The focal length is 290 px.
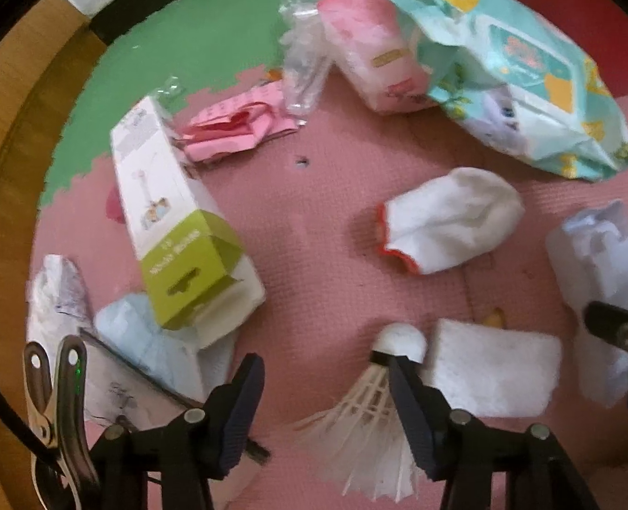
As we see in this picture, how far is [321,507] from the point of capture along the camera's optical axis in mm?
128

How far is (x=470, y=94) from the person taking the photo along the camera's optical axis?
4.73 inches

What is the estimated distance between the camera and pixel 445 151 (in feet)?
0.54

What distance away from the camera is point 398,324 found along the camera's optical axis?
0.441ft

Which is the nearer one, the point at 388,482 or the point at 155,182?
the point at 388,482

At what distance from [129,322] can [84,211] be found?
190 millimetres

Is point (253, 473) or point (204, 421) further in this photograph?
point (253, 473)

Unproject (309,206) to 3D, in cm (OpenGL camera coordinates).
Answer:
(-0.3, 3.0, -17.7)

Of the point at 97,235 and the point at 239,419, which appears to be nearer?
the point at 239,419

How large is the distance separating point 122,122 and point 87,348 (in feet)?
0.65

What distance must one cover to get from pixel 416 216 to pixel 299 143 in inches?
4.20

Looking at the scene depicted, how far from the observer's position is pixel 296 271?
0.17 meters

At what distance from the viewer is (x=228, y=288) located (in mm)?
152

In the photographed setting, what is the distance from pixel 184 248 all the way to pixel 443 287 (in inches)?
5.63

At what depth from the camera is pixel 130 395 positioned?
153 millimetres

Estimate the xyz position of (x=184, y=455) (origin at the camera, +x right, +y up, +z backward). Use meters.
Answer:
(-0.033, -0.049, -0.053)

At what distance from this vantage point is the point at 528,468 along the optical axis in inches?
1.58

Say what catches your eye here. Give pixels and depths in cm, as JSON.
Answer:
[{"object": "pink foam floor mat", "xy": [336, 230], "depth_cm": 16.9}]
